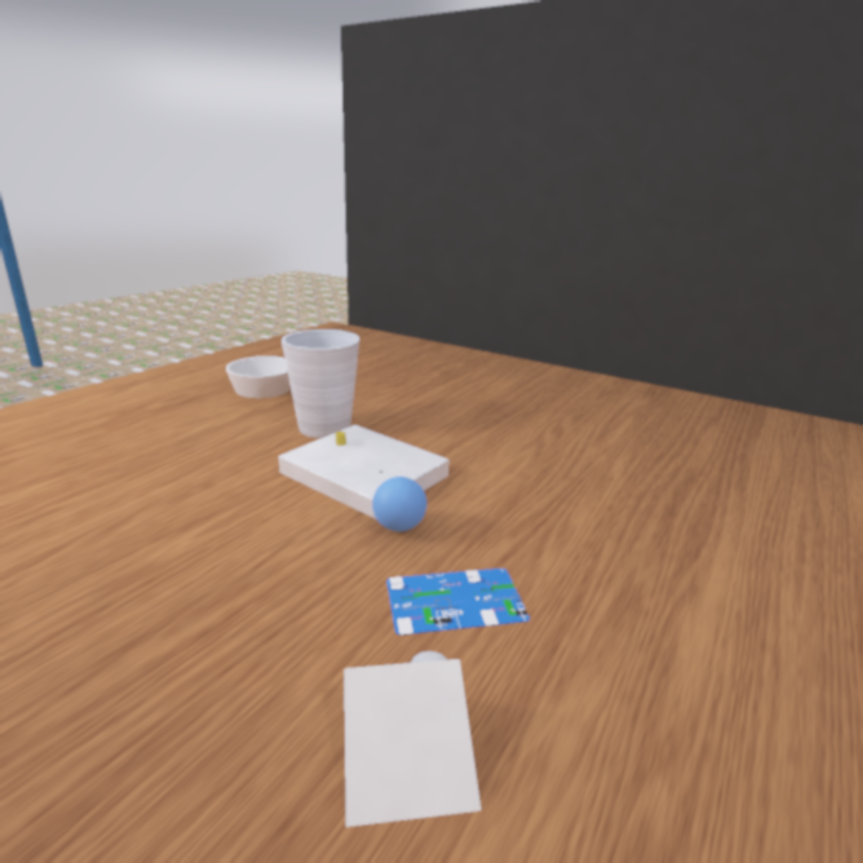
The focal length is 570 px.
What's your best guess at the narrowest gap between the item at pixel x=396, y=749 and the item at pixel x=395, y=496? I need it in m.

Roughly 0.146 meters.

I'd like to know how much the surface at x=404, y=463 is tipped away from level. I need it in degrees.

Roughly 0 degrees.

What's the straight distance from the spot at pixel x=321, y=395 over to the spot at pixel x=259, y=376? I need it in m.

Roughly 0.147 meters.

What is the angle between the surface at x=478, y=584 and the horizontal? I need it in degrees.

Roughly 0 degrees.

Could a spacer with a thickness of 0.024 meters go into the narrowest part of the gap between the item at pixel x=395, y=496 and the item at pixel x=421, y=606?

Yes.

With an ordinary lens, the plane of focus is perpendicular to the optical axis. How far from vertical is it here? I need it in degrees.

Roughly 24 degrees.

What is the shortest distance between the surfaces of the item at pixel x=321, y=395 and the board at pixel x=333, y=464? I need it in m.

Roughly 0.017 meters.

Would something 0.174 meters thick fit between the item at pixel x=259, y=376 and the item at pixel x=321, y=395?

No.

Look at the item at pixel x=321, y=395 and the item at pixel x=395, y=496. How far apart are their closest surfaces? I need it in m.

Roughly 0.160 meters.

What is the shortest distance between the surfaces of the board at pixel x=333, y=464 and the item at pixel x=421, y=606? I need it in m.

Roughly 0.077 meters.

